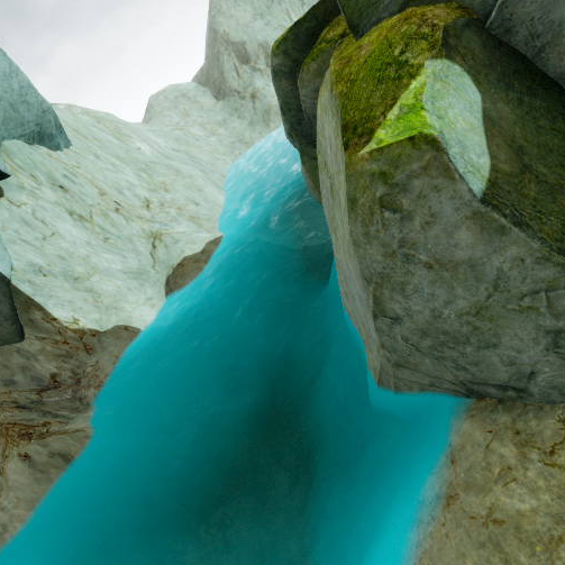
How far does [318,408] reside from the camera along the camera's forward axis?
1259 cm

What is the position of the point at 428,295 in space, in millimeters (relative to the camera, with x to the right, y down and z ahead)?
(2214, 213, 5304)

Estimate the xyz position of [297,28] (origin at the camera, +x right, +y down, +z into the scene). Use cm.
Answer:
(43, -693, 1016)

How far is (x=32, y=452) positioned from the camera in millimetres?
11713

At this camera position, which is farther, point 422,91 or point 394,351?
point 394,351

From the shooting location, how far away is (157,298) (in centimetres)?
1795

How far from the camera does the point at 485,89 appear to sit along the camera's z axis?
466 centimetres

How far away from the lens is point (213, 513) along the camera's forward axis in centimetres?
1309

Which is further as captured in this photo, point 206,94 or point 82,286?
point 206,94

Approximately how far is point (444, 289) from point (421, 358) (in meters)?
1.71

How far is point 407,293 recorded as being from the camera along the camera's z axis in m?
5.46

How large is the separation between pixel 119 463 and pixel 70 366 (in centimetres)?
479

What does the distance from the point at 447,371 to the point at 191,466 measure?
10996 mm

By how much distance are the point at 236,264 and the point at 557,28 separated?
52.9 ft

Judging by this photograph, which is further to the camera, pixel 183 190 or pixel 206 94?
pixel 206 94

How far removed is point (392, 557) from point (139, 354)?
1316 cm

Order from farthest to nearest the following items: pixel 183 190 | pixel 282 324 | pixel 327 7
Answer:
1. pixel 183 190
2. pixel 282 324
3. pixel 327 7

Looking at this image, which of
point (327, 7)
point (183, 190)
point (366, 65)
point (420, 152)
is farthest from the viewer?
point (183, 190)

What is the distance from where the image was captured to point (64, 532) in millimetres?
11468

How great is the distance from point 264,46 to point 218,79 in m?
5.37

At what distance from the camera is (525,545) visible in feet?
15.0

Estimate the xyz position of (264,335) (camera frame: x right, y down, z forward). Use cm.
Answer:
(-78, 244, 1635)

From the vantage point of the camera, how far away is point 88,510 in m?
12.0
